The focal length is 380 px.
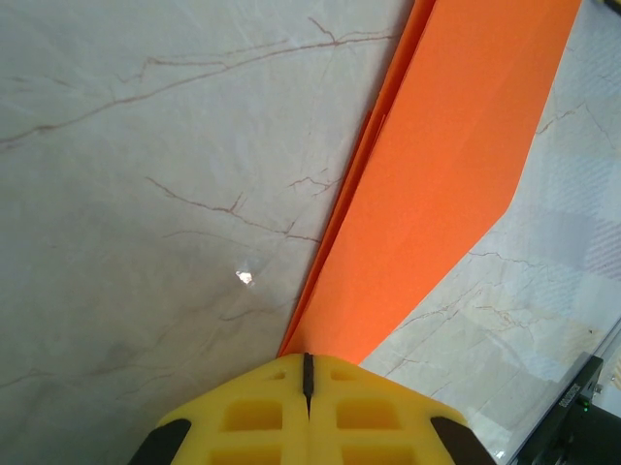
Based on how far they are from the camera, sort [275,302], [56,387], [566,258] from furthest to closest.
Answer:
1. [566,258]
2. [275,302]
3. [56,387]

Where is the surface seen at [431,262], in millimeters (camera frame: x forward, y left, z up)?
(124, -41, -9)

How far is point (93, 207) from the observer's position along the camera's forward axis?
0.181ft

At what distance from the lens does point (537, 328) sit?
23.4 cm

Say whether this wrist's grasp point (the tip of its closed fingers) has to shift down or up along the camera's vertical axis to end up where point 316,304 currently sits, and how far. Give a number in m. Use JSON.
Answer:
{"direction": "up", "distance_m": 0.018}

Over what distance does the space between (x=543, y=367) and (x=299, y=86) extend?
0.295 metres

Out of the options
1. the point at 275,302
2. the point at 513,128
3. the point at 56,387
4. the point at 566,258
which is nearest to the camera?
the point at 56,387

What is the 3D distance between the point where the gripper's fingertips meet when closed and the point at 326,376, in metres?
0.015

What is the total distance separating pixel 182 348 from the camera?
0.071 meters

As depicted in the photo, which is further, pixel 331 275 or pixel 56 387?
pixel 331 275

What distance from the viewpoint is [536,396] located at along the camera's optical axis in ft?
0.928

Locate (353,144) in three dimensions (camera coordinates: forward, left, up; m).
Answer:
(0.087, -0.011, 0.020)

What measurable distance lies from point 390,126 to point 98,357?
3.06 inches

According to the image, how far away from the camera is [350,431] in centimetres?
6.0

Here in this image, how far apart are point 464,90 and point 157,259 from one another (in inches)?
3.80

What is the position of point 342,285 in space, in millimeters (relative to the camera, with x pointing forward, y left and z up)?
(96, -9, -13)

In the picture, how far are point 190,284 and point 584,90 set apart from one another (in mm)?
204

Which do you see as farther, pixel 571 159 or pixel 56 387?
pixel 571 159

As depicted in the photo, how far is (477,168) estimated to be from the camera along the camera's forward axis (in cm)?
12.8

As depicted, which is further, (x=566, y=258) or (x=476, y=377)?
(x=566, y=258)

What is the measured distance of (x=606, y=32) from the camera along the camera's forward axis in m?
0.177

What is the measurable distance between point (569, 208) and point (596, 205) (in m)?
0.061

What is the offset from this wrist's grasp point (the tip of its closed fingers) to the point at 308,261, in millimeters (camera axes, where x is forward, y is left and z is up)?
(-6, 0, 29)

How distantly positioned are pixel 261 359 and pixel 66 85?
0.064m

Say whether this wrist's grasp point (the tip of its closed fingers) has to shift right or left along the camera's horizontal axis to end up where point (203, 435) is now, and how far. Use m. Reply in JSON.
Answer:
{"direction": "left", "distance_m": 0.017}

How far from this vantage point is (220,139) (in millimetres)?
65

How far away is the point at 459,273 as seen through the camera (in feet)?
0.461
